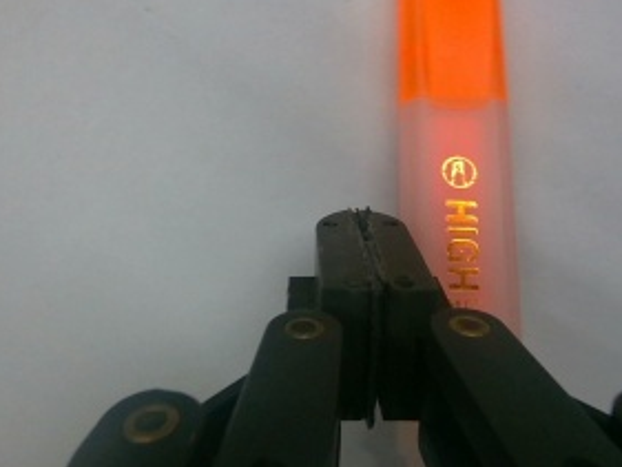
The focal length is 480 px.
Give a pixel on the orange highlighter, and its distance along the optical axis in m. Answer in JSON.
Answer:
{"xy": [459, 169], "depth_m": 0.121}

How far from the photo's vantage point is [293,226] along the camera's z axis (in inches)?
5.34

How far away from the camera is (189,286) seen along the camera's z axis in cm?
13.4

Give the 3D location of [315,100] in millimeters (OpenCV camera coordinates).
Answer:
(1, -39, 140)

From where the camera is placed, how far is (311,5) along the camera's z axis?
144 millimetres

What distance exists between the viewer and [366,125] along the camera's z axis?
0.139 metres

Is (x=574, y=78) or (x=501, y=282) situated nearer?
(x=501, y=282)

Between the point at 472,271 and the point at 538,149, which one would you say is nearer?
the point at 472,271

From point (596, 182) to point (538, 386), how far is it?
0.335ft

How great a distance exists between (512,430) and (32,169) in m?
0.143

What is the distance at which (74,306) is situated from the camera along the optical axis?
13.5 cm

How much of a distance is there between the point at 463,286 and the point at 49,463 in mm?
118

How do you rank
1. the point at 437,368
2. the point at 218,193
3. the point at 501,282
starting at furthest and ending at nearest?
the point at 218,193 > the point at 501,282 > the point at 437,368

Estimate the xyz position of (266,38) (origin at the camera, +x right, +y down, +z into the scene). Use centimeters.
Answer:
(-1.3, -5.9, 14.3)

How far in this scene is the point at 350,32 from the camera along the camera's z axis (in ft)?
0.468

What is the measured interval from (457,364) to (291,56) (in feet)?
0.355

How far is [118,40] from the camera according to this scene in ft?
0.477

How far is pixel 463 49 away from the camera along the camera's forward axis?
0.125 m
